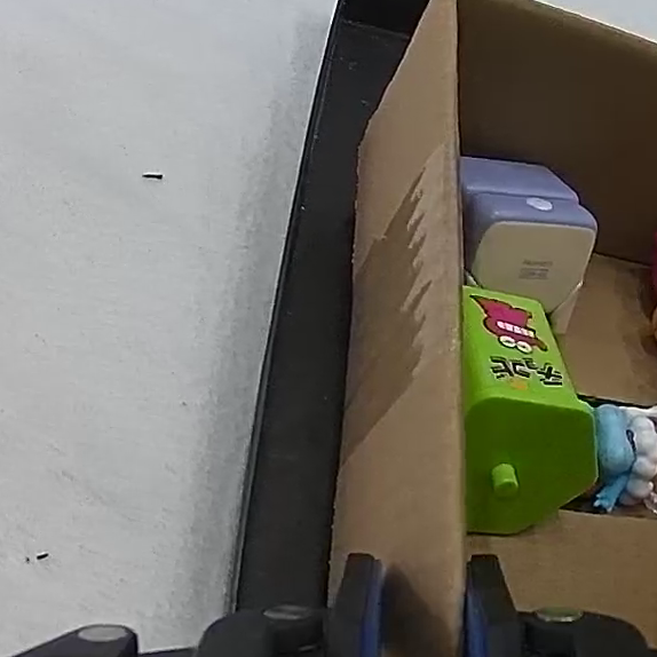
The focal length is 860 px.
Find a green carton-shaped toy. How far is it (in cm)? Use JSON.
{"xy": [515, 409], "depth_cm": 20.9}
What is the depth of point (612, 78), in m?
0.258
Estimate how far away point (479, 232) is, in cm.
25.1
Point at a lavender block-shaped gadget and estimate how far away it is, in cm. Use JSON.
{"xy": [528, 238], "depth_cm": 25.4}
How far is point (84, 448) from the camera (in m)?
0.228
